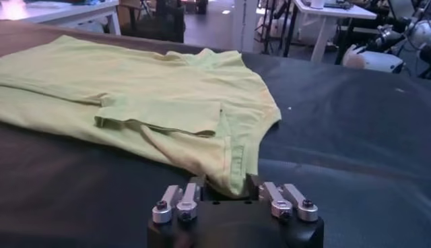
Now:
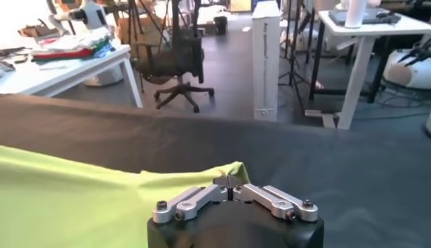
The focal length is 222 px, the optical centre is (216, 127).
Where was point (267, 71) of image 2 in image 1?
[244, 38]
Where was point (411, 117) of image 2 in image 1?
hidden
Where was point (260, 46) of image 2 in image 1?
[240, 13]
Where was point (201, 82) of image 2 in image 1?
hidden
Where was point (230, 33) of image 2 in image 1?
[210, 13]
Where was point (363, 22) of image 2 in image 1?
[325, 5]
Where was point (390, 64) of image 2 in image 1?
[347, 55]
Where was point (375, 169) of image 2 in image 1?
[308, 75]
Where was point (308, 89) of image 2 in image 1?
hidden
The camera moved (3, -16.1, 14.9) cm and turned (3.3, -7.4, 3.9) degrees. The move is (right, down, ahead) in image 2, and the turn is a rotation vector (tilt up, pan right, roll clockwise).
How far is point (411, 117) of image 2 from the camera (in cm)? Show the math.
Match in image 1: hidden, so can't triangulate
Depth by eye ≈ 170.5 cm
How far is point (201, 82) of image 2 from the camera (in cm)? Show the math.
Match in image 1: hidden, so can't triangulate
Depth by eye ≈ 201.9 cm
